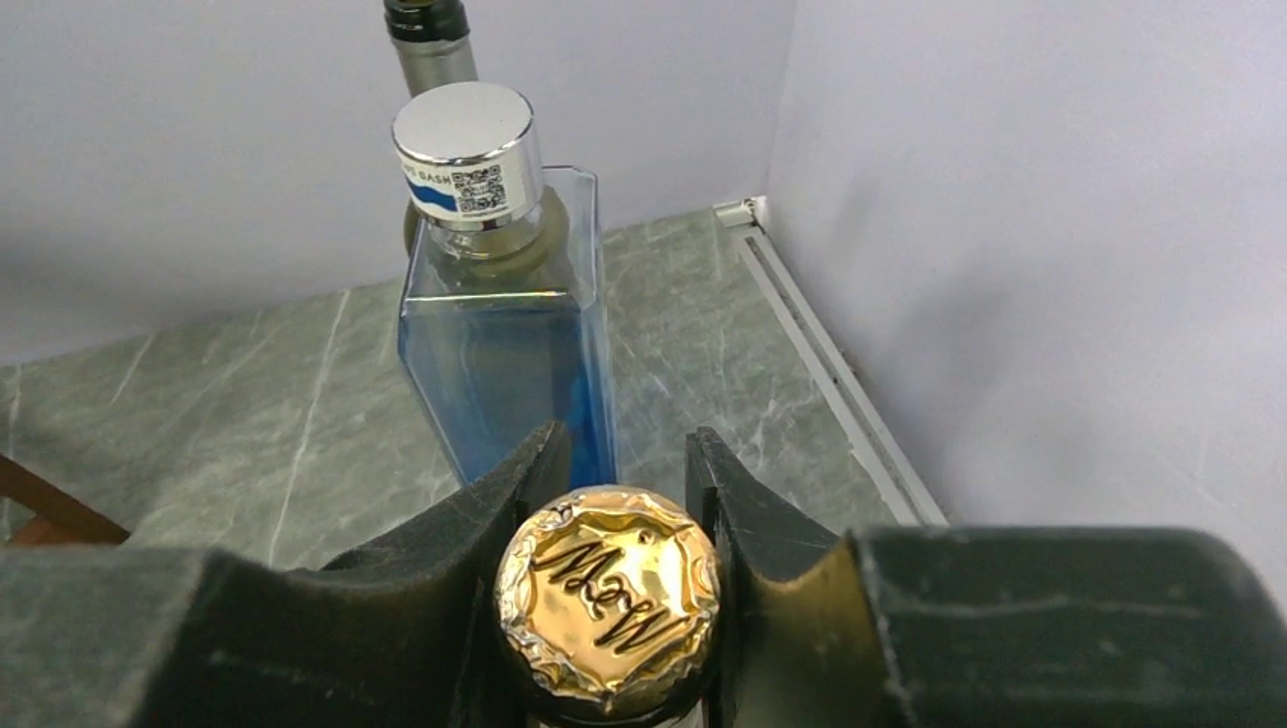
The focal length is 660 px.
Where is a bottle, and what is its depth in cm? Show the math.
Position in the image: (503, 326)
Edges: (403, 293), (602, 278)
Apparent size = √((602 - 403)² + (293 - 278)²) = 200 px
Actual size ≈ 5.2 cm
Depth = focal length × actual size / apparent size = 660 × 5.2 / 200 = 17.2 cm
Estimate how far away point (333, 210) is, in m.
0.495
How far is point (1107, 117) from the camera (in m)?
0.276
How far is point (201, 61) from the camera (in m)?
0.396
